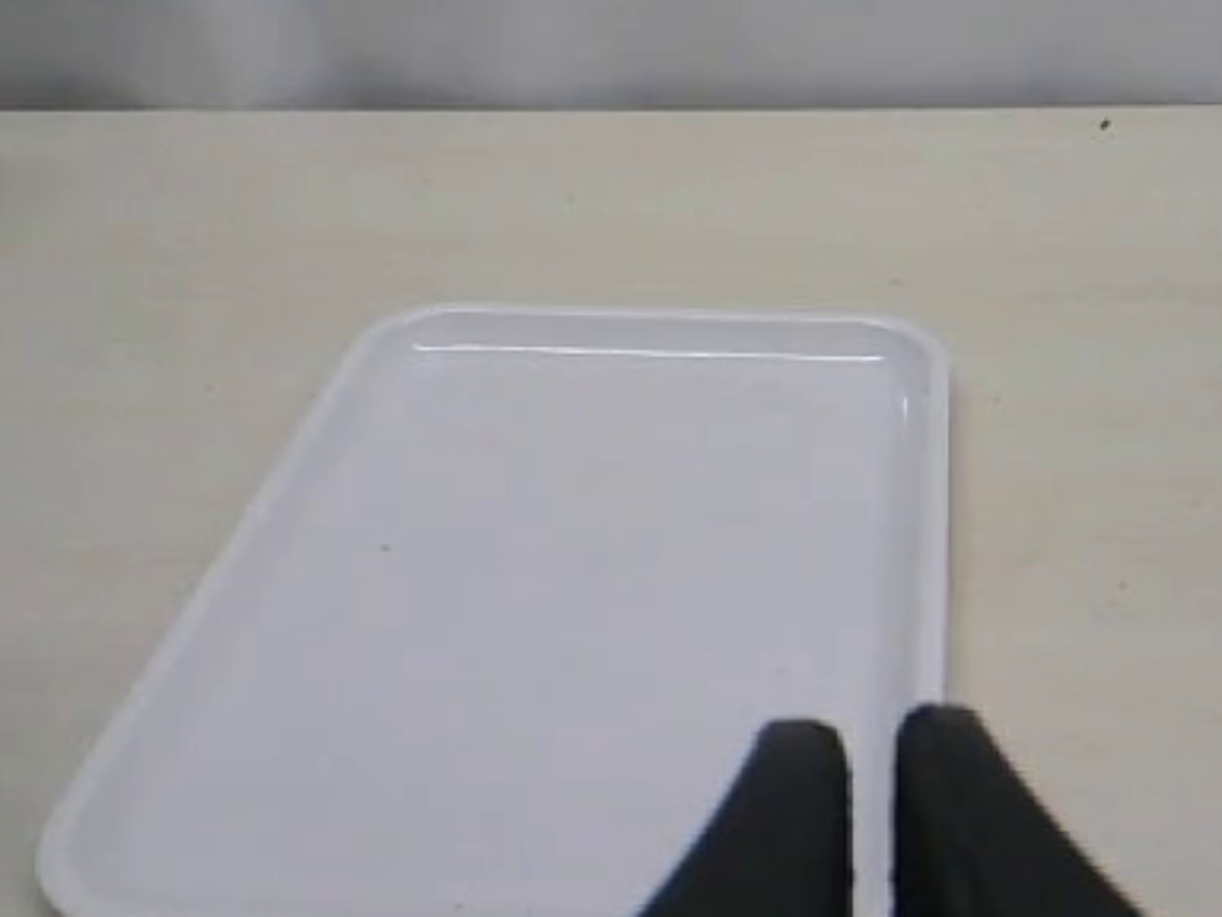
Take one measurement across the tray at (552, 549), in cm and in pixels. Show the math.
Actual span ~ 20.7 cm
Edges: (178, 623), (944, 651)
Span in pixels = sqrt((944 - 178)**2 + (651 - 623)**2) = 767 px
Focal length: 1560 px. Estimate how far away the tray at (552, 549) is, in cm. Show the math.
Distance from the camera = focal length * actual span / span in pixels = 1560 * 20.7 / 767 = 42.1 cm
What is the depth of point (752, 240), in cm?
63.9
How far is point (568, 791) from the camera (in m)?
0.385
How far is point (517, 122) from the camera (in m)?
0.747
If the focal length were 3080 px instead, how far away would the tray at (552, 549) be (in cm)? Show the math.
Distance from the camera = focal length * actual span / span in pixels = 3080 * 20.7 / 767 = 83.1 cm
